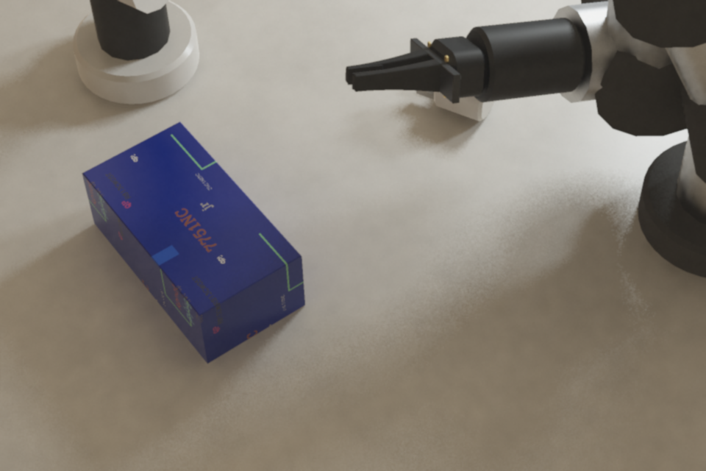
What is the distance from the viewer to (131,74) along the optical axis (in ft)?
4.209

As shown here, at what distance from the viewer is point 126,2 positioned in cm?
121.3

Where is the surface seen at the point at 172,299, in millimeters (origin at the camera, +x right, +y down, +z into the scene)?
(-138, 49, 1130)

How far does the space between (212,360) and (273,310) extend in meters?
0.061

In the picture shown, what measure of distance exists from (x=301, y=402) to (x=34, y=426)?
201 millimetres

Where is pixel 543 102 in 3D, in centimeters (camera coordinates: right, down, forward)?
(16.8, -11.7, 130.3)

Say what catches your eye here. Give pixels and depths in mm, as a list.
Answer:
- box (195, 241): 1130 mm

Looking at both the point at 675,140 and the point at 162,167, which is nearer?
the point at 162,167

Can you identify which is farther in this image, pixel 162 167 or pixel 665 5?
pixel 162 167

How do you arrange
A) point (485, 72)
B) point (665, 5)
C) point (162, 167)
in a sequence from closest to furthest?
1. point (665, 5)
2. point (485, 72)
3. point (162, 167)

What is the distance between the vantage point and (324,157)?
1.267m

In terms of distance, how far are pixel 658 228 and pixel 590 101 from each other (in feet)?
0.568

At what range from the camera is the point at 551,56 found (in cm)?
110.2

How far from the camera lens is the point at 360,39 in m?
1.355

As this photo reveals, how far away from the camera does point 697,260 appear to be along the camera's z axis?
45.86 inches

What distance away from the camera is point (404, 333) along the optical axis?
3.787 feet

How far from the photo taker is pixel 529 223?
1.219 m

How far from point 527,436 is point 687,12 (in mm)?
335
